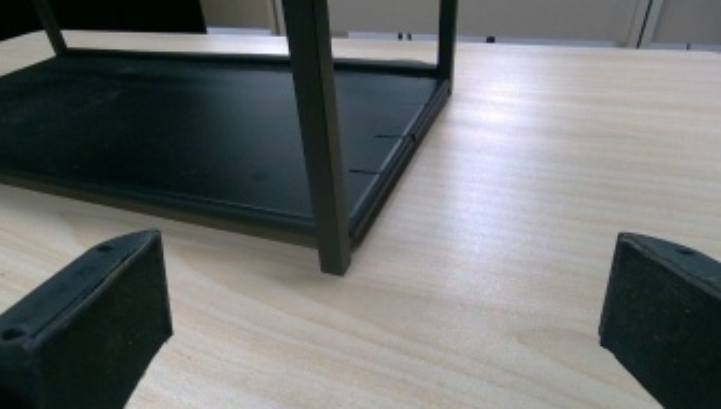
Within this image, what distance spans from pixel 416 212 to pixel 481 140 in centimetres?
8.2

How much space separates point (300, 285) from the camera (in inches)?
7.33

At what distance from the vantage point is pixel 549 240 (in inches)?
7.99

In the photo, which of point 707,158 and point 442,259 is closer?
point 442,259

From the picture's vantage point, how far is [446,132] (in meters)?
0.29

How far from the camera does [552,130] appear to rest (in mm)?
287

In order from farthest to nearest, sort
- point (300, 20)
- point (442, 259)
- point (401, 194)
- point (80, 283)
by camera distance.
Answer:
1. point (401, 194)
2. point (442, 259)
3. point (300, 20)
4. point (80, 283)

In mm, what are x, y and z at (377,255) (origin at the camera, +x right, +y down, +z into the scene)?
(7, 22, 200)

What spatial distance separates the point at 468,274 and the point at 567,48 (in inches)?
11.97

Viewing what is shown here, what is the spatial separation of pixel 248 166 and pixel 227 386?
0.13 m

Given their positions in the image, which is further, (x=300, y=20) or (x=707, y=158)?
(x=707, y=158)

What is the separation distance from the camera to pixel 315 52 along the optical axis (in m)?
0.14

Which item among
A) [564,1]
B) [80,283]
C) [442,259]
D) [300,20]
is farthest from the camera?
[564,1]

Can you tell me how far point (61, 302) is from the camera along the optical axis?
0.195ft

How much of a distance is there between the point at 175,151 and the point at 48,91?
0.19 m

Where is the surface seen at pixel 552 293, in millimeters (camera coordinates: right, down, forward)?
(71, 33, 177)

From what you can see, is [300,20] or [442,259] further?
[442,259]

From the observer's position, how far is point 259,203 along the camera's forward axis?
21.8 cm

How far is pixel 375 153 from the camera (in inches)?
9.70

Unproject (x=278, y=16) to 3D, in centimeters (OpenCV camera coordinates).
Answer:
(-30.3, -69.2, 172.0)

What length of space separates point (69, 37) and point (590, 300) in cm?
65.7

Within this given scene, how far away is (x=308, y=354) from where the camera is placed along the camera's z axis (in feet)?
0.52

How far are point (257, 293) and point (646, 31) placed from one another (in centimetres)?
153.8
